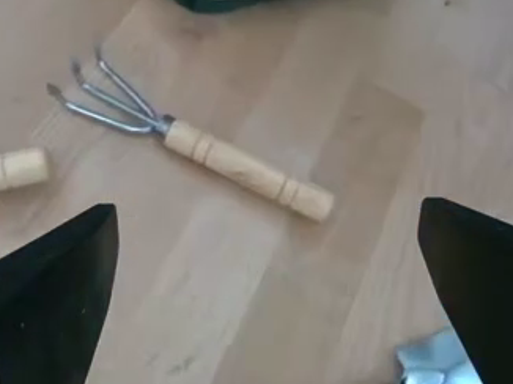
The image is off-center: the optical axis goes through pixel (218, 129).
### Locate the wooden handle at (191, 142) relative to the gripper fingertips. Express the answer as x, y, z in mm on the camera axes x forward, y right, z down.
157, -24, -12

